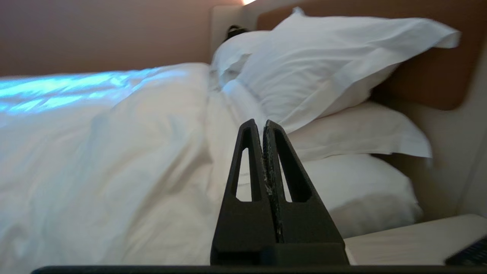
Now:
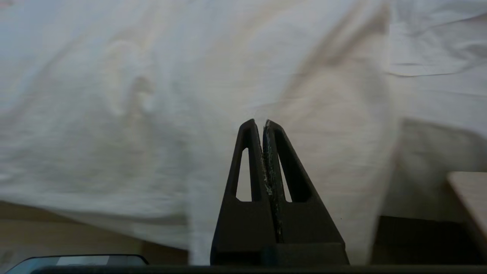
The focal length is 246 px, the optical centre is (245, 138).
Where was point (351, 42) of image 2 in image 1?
[184, 175]
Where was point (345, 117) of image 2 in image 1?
[185, 231]
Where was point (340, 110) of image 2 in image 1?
[180, 226]
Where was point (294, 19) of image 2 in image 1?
[143, 165]
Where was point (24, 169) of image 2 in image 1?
out of view
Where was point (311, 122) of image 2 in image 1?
[156, 241]
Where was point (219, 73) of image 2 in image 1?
[83, 216]
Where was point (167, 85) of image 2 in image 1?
[41, 230]
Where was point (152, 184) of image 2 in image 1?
out of view
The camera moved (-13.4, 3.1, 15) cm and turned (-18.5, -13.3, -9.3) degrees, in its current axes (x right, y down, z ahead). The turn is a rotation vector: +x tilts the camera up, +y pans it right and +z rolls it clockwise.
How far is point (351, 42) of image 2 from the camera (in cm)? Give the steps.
Match in image 1: (184, 175)
Lens distortion: small
With the camera's turn undone = (184, 175) rotated by (18.5, 13.3, 9.3) degrees = (244, 89)
Parallax in x = 244 − 351 = -107 px
Pixels from centre = 244 − 245 = -1 px
Depth = (focal length × move right − pixels from centre × move ahead) ÷ parallax = (246 × (-13.4) − (-1) × 15) ÷ (-107) = (-3296.4 − (-15)) ÷ (-107) = -3281.4 ÷ (-107) = 30.7 cm
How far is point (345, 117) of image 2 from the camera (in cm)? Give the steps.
Match in image 1: (185, 231)
Lens distortion: small
With the camera's turn undone = (185, 231) rotated by (18.5, 13.3, 9.3) degrees = (239, 141)
Parallax in x = 239 − 345 = -106 px
Pixels from centre = 239 − 245 = -6 px
Depth = (focal length × move right − pixels from centre × move ahead) ÷ parallax = (246 × (-13.4) − (-6) × 15) ÷ (-106) = (-3296.4 − (-90)) ÷ (-106) = -3206.4 ÷ (-106) = 30.2 cm
